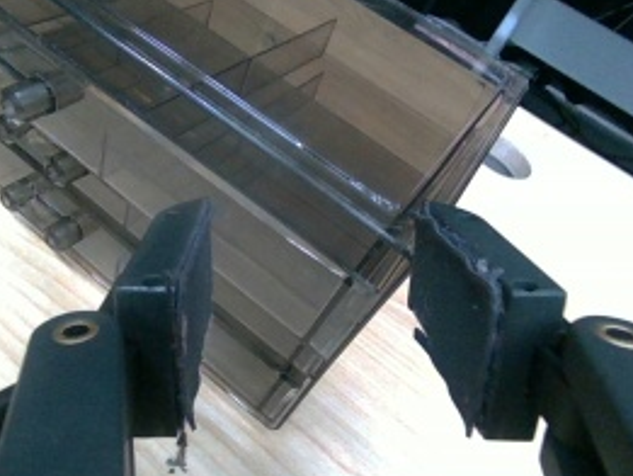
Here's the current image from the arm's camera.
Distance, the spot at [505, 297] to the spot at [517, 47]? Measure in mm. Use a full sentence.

A string stretched from the spot at [505, 297] to the spot at [517, 47] would measure 1745 millimeters.

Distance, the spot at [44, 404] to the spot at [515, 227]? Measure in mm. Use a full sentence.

A string stretched from the spot at [44, 404] to the spot at [515, 227] would measure 318 millimeters.

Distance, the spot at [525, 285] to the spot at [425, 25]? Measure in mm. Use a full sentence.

A string stretched from the spot at [525, 285] to the spot at [425, 25] would measure 174 millimeters.

